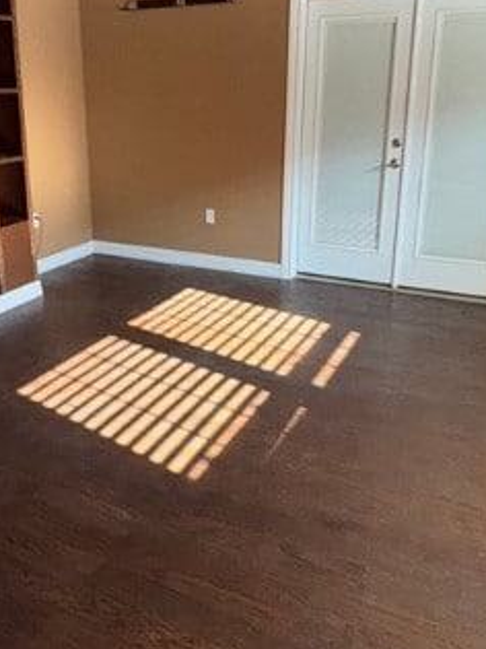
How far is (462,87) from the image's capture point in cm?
413

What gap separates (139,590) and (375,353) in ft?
6.97

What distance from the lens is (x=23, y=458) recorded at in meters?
2.60

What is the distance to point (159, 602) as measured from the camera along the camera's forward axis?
6.44 feet

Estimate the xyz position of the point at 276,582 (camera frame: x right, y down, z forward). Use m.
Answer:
(0.09, 0.81, 2.08)

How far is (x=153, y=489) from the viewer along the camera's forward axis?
2.46m

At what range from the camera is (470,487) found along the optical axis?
2.58 m

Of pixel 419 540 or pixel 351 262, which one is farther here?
pixel 351 262

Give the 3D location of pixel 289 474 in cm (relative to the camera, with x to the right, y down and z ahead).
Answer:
(17, 59, 259)

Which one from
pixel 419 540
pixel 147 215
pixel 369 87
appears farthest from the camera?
pixel 147 215

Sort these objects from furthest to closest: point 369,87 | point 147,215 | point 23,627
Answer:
point 147,215
point 369,87
point 23,627

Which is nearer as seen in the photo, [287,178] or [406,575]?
[406,575]

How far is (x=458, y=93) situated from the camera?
416 cm

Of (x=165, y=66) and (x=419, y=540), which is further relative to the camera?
(x=165, y=66)

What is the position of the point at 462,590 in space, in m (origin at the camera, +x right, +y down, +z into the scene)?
(0.67, 0.81, 2.09)

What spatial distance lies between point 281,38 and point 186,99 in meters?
0.89

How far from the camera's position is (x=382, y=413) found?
10.1 feet

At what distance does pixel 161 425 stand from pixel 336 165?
2616 millimetres

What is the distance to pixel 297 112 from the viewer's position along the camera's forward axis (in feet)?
14.8

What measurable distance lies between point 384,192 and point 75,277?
2492mm

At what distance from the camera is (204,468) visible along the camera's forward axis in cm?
260

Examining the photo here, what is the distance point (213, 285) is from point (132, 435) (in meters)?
2.17

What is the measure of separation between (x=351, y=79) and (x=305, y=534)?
330 cm
